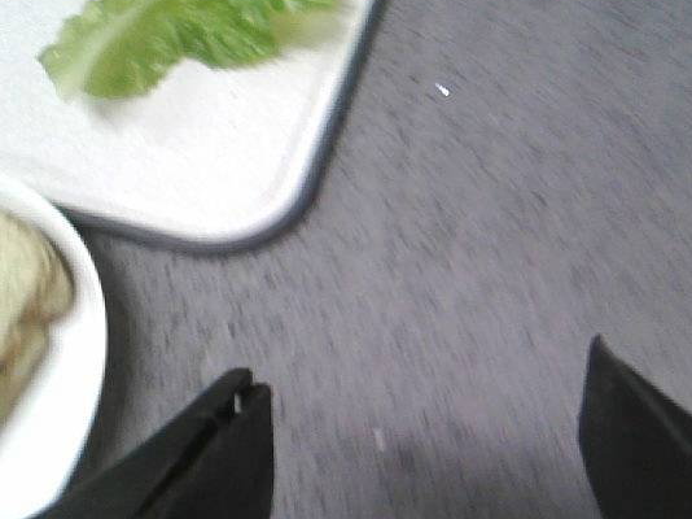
Question: If the goal is to move the gripper toward the plate at x=44, y=432, is the correct sideways direction left or right?
Answer: left

Question: If the fingertips moved straight toward the bread at x=35, y=283 and could travel 300 millimeters, would they fall short of it?
Answer: no

Question: For moving the plate at x=44, y=432 to the bread at x=35, y=283, state the direction in the image: up or down.
Answer: up

Question: Hey, if I nudge the gripper 50 millimeters forward, are the fingertips going to end up past the plate at x=44, y=432?
Answer: no

